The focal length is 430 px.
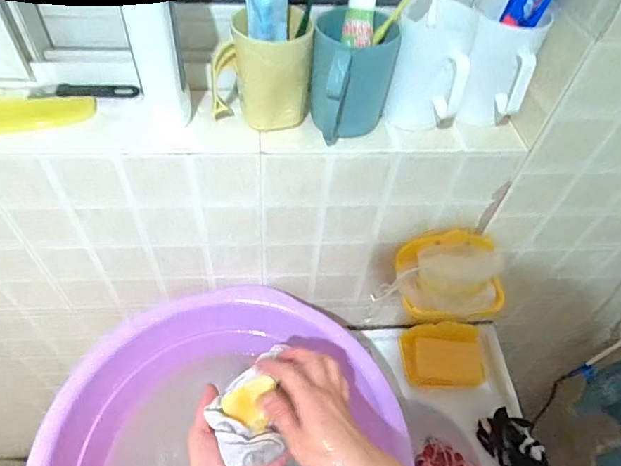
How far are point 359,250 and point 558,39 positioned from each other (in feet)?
1.058

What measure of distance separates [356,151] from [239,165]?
0.423 feet

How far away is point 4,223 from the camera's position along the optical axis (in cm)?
50.5

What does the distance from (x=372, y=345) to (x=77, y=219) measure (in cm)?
50.3

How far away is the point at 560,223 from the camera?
1.941 feet

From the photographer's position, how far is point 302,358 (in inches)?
18.01

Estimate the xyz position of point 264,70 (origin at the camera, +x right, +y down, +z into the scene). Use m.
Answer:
(-0.045, -0.159, 0.426)

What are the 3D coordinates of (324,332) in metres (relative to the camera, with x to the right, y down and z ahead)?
(0.019, 0.139, 0.601)

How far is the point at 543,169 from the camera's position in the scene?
0.512m

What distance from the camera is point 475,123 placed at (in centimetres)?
51.6

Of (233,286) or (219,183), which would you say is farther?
(233,286)

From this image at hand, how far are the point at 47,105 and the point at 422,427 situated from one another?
72.8 cm

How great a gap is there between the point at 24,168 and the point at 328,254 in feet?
1.226

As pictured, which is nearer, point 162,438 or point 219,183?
point 219,183

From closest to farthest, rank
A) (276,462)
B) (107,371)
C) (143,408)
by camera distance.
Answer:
1. (276,462)
2. (107,371)
3. (143,408)

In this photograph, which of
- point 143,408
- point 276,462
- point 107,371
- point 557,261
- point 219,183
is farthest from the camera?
point 557,261

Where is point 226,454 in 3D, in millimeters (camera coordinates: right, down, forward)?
(-82, 218, 415)

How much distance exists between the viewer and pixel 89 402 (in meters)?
0.516

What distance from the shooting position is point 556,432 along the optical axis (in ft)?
2.628

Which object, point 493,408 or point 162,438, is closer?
point 162,438

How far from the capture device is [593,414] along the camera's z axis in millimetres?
746

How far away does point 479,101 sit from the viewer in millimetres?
499

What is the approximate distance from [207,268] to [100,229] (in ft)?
0.490
